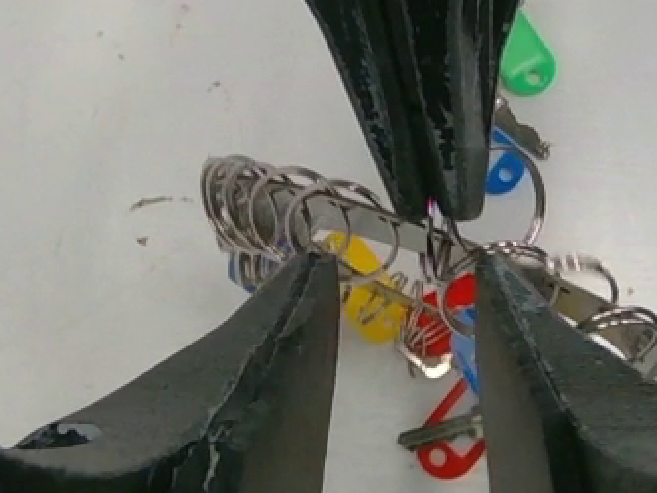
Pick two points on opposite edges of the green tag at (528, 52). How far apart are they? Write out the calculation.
Real span ≈ 3.3 cm
Endpoints: (528, 18), (528, 96)
Span in the image = 96 - 18 = 78 px
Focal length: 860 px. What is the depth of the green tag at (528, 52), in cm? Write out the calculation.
Distance from the camera = focal length × real span / span in the image = 860 × 3.3 / 78 = 36.4 cm
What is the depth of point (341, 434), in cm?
30.8
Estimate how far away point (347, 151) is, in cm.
34.9
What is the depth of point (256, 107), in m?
0.361
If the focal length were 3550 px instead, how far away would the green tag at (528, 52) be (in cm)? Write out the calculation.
Distance from the camera = focal length × real span / span in the image = 3550 × 3.3 / 78 = 150.2 cm
